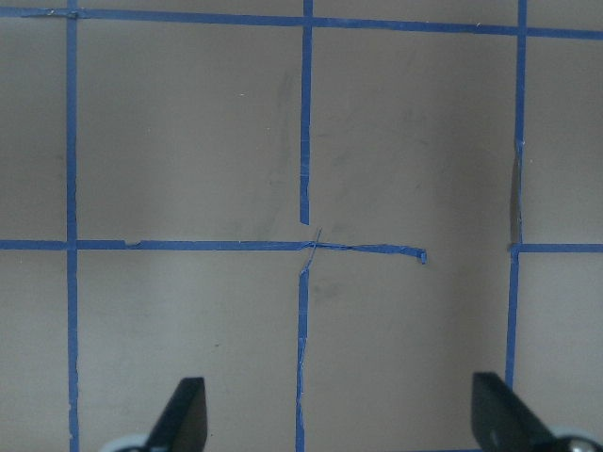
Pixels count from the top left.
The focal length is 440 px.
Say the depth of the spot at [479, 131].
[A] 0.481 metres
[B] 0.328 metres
[A]
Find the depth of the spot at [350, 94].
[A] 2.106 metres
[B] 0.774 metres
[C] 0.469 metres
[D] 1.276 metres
[C]
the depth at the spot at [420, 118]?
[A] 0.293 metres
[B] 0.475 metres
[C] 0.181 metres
[B]
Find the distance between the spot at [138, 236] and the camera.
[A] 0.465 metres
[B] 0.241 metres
[A]
